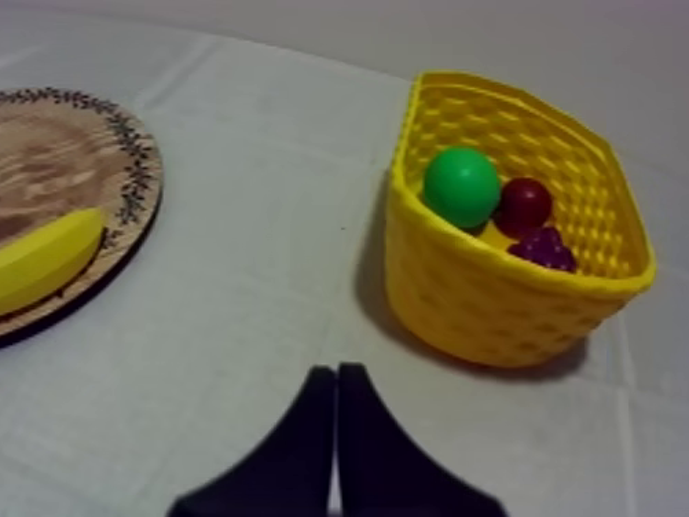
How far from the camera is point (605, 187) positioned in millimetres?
385

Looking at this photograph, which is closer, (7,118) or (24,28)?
(7,118)

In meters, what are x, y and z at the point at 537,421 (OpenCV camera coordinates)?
(0.122, 0.104, 0.313)

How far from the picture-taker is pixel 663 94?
0.55m

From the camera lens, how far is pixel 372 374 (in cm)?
31.5

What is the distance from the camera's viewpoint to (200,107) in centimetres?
47.9

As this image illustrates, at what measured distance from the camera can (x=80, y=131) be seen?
411 millimetres

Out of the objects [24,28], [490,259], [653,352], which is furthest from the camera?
[24,28]

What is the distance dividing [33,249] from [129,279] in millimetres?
71

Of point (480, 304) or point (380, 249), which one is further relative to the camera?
point (380, 249)

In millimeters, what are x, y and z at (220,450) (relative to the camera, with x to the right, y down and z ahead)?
(-65, 100, 261)

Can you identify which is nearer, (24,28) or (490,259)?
(490,259)

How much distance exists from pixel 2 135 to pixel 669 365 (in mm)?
602

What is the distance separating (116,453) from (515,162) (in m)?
0.38

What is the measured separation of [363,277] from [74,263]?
0.19m

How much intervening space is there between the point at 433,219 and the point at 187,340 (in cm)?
15.8

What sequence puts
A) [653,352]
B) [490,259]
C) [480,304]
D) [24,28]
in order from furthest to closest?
1. [24,28]
2. [653,352]
3. [480,304]
4. [490,259]

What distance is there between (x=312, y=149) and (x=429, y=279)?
0.22 metres

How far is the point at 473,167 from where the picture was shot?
396 millimetres

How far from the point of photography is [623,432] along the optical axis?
0.32 metres

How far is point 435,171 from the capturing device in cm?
40.2

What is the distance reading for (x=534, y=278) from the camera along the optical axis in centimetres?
25.8

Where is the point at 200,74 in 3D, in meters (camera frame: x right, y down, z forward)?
(-0.151, -0.191, 0.521)
